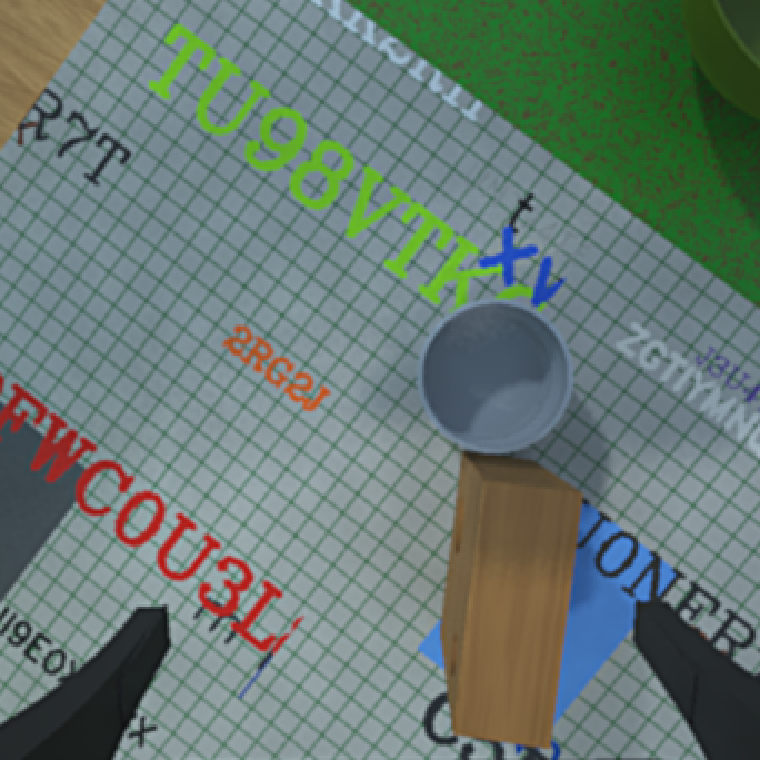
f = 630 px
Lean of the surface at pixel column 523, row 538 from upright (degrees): 90
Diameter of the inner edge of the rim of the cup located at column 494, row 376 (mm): 51
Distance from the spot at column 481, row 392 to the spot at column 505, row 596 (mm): 89
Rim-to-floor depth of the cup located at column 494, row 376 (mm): 31
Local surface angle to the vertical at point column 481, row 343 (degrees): 90
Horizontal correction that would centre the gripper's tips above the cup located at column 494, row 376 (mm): 63
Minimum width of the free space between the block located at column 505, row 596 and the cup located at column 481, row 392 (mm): 4
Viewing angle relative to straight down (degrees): 2
